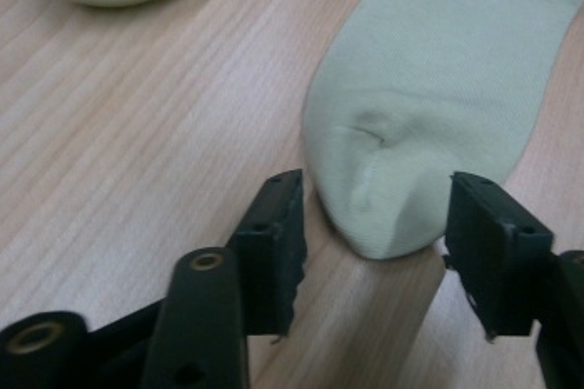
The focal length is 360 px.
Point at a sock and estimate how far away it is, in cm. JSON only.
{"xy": [426, 94], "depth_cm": 12.1}
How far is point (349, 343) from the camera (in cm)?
10.1
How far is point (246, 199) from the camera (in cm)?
11.1
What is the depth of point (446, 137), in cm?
11.9
